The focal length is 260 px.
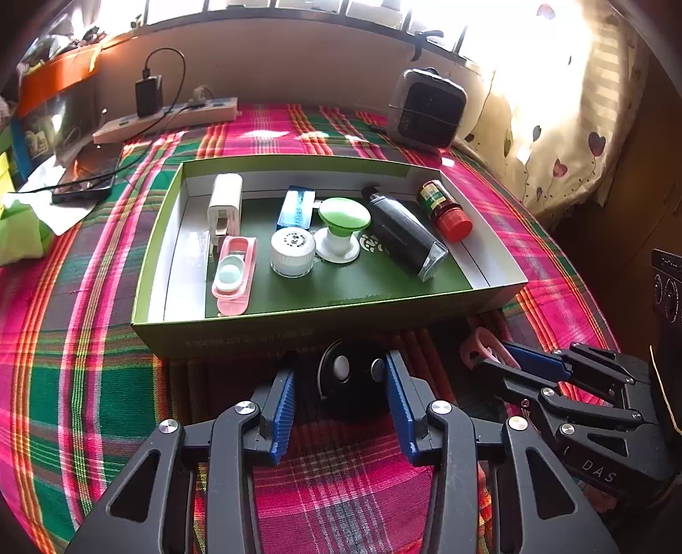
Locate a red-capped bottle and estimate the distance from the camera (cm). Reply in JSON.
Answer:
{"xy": [445, 209], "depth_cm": 20.4}

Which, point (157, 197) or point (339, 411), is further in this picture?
point (157, 197)

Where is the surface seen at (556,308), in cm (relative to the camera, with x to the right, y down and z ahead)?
(22.9, 2.0, 20.9)

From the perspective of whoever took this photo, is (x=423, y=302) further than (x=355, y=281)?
No

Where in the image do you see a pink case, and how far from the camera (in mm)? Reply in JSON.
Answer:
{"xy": [234, 273], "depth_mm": 124}

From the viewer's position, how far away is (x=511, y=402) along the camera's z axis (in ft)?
0.373

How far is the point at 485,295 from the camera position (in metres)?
0.149

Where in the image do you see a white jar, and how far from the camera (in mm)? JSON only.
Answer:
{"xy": [293, 252], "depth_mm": 145}

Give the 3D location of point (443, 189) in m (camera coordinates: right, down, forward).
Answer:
(0.094, -0.092, 0.214)

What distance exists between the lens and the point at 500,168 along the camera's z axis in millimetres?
503

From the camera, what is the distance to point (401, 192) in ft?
0.799

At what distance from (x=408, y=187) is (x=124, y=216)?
268 mm

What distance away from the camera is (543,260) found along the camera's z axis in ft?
0.857

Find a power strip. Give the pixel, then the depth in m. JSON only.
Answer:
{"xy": [167, 122], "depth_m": 0.271}

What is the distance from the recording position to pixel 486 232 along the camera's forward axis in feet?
0.636

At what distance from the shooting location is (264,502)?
8.3 cm

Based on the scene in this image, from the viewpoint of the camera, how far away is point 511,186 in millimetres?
488

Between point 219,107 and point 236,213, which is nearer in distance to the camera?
point 236,213

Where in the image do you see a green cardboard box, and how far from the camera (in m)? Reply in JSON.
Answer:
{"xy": [239, 337], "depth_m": 0.107}

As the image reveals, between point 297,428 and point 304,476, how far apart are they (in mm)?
24

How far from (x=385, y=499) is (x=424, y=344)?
0.303 ft

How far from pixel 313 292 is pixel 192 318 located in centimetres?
7.2

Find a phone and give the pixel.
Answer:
(87, 171)
